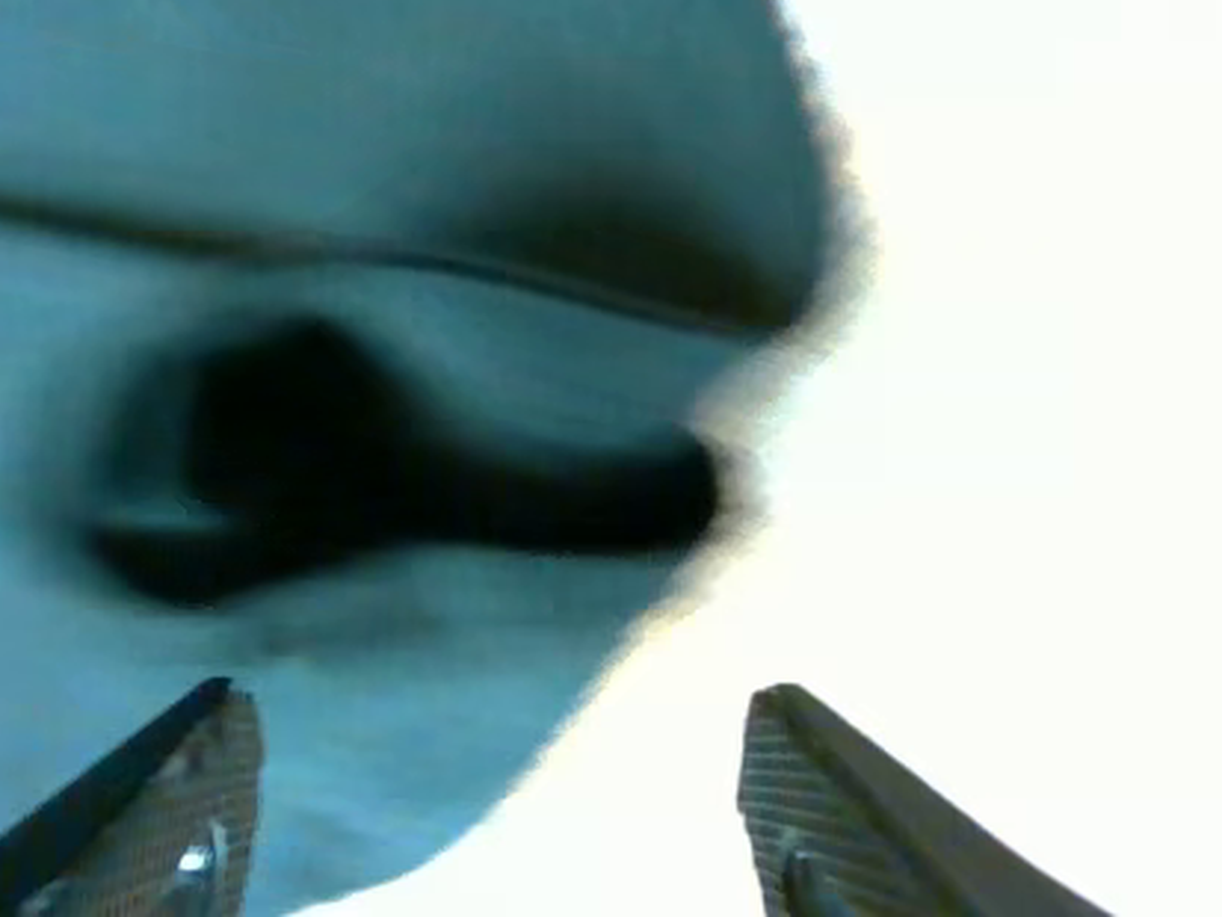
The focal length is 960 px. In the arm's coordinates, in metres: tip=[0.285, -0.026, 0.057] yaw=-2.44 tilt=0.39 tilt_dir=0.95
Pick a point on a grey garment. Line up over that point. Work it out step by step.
Grey garment: at (409, 54)
Spot straight below the gripper: (664, 400)
Error right in the picture ≈ -0.042 m
Error up in the picture ≈ 0.049 m
Picture right, in the arm's axes = (cos(yaw), sin(yaw)) = (cos(-2.44), sin(-2.44)) = (-0.764, -0.645)
Picture up, in the arm's axes = (-sin(yaw), cos(yaw)) = (0.645, -0.764)
Move = error right * picture right + error up * picture up = -0.042 * (-0.764, -0.645) + 0.049 * (0.645, -0.764) = (0.064, -0.010) m
Target = tip + move = (0.285, -0.026) + (0.064, -0.010) = (0.349, -0.036) m
Distance to move = sqrt(0.064^2 + (-0.010)^2) = 0.065 m
Already lined up (within 0.02 m)? 0.065 >= 0.02, so no
